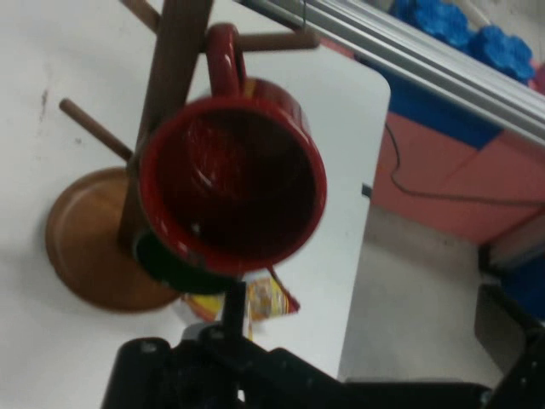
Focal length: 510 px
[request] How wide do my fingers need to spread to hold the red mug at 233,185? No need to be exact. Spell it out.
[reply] Nine centimetres
